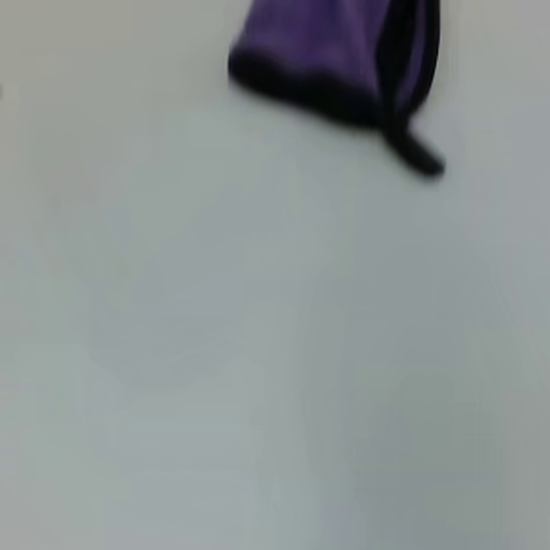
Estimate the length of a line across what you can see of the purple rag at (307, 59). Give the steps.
Real size ≈ 10.5 cm
Endpoints: (229, 59), (435, 59)
Size in pixels = 435 − 229 = 206 px
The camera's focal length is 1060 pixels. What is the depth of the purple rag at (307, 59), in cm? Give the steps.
Distance = focal length × real size ÷ size in pixels = 1060 × 10.5 ÷ 206 = 54.0 cm
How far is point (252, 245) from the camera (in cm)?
51.9
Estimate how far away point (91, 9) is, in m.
0.567
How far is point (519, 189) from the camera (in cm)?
52.9
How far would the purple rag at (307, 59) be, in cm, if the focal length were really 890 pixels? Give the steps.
Distance = focal length × real size ÷ size in pixels = 890 × 10.5 ÷ 206 = 45.4 cm
